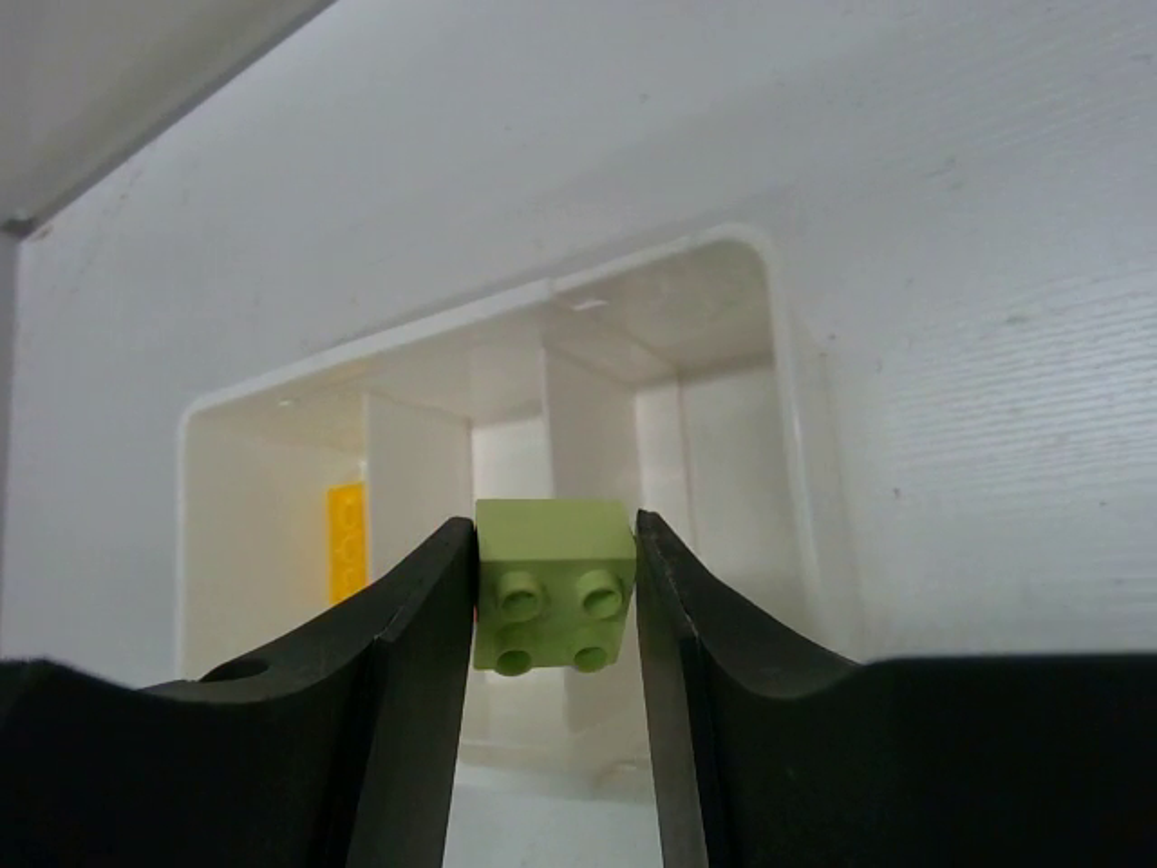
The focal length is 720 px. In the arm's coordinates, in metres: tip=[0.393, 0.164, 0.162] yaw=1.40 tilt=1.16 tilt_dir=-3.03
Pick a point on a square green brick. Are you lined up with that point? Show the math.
Square green brick: at (555, 583)
Going straight down, the gripper lands at: (556, 531)
Offset right in the picture ≈ 0.004 m
Offset up in the picture ≈ -0.011 m
Picture right, in the arm's axes = (cos(yaw), sin(yaw)) = (cos(1.40), sin(1.40)) = (0.170, 0.985)
Picture up, in the arm's axes = (-sin(yaw), cos(yaw)) = (-0.985, 0.170)
Move = offset right · picture right + offset up · picture up = 0.004 · (0.170, 0.985) + (-0.011) · (-0.985, 0.170) = (0.012, 0.002) m
Target = tip + move = (0.393, 0.164) + (0.012, 0.002) = (0.405, 0.166) m
Length of the move = √(0.012² + 0.002²) = 0.012 m
Lined up (within 0.02 m)? 0.012 < 0.02, so yes
